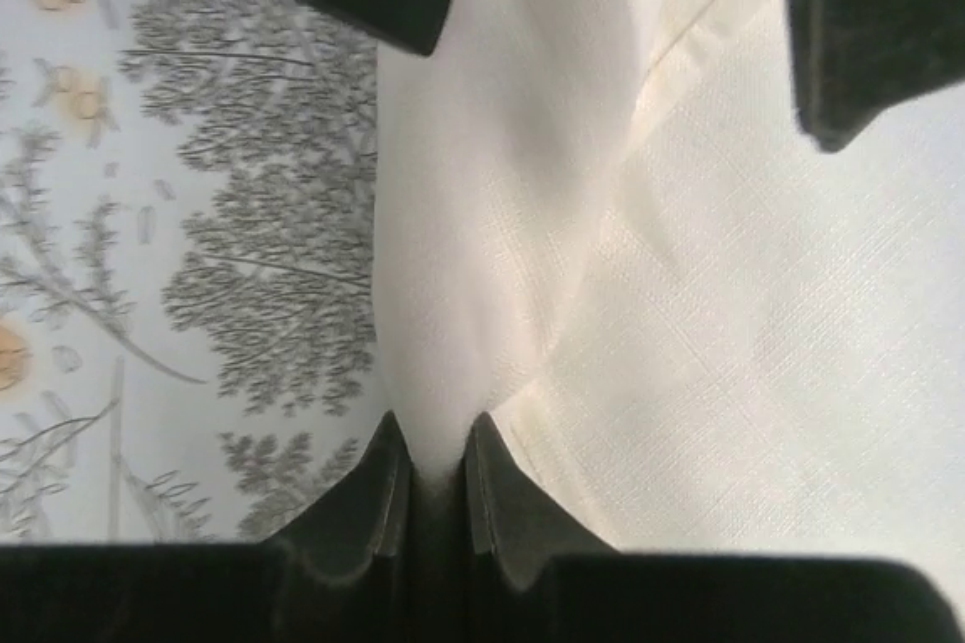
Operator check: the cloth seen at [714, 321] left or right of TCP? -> Right
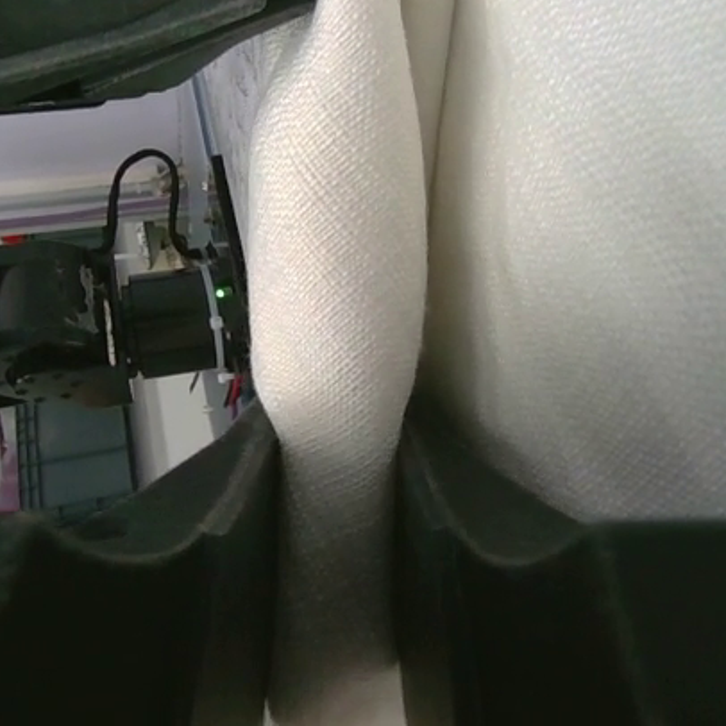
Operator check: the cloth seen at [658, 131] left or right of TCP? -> Right
